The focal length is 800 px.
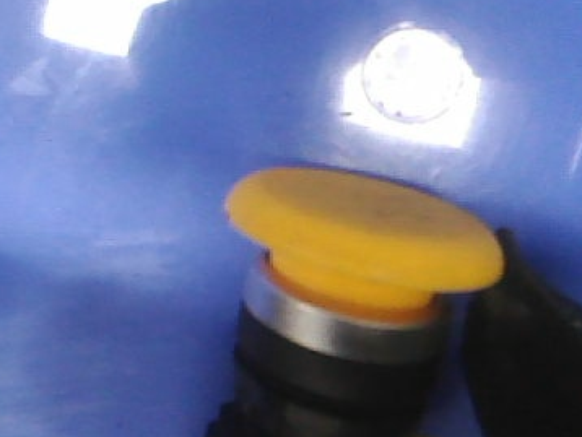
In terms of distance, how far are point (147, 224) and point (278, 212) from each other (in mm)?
29

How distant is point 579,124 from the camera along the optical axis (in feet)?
0.41

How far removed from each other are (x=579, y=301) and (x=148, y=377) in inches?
2.69

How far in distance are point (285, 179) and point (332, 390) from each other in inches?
1.19

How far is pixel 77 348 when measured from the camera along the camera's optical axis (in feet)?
0.43

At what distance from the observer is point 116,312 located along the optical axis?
0.13 m

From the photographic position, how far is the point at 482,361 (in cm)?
12.1

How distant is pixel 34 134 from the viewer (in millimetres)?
124

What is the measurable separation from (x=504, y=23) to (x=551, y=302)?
4.2 centimetres

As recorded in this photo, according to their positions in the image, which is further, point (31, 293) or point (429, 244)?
point (31, 293)

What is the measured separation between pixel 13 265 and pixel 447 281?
69 millimetres

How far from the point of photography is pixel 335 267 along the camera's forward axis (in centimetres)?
10.2

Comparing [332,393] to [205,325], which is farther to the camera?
[205,325]

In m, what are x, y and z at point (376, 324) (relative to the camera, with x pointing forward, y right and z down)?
(0.105, 0.011, 0.013)

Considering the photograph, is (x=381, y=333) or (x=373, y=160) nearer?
(x=381, y=333)

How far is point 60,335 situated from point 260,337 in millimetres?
39

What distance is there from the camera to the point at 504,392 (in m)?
0.11

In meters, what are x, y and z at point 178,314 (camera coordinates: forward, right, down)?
(0.130, -0.018, 0.015)

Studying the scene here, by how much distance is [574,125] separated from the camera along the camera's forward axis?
0.12 meters

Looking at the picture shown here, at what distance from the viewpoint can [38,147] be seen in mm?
124

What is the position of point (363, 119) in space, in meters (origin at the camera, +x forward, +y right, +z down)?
(0.124, 0.011, -0.015)
